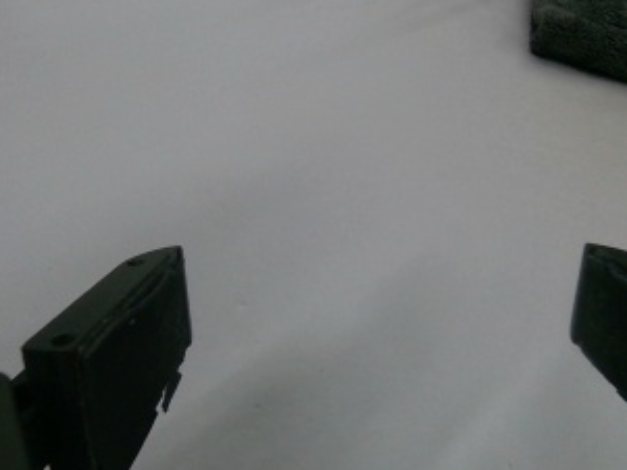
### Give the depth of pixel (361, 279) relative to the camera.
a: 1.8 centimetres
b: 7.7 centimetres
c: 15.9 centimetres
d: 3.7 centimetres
c: 15.9 centimetres

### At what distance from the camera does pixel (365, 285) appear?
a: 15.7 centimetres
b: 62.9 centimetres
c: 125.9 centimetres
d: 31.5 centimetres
a: 15.7 centimetres

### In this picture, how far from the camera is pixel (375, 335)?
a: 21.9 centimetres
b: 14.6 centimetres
b: 14.6 centimetres

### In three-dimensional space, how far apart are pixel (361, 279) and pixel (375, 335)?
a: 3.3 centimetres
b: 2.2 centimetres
b: 2.2 centimetres

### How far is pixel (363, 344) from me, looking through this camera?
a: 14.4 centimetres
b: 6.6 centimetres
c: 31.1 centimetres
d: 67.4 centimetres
a: 14.4 centimetres

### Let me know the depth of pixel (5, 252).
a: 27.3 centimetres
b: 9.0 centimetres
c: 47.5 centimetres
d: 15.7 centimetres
d: 15.7 centimetres

